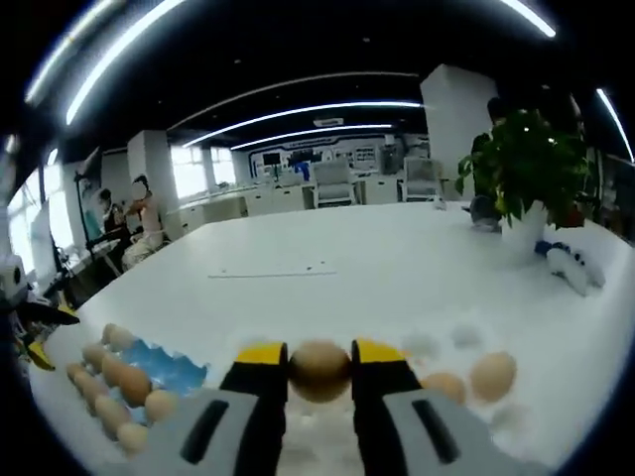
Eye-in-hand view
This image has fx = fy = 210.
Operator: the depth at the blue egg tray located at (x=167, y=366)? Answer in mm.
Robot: 161 mm
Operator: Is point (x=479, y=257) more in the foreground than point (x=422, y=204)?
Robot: yes
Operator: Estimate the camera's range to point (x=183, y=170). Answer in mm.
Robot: 4383 mm
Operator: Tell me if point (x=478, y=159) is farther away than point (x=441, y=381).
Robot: yes
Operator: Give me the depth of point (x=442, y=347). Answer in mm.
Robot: 152 mm
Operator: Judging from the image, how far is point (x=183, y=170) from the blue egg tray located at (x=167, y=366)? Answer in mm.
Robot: 5850 mm
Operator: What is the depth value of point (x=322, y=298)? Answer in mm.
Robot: 313 mm
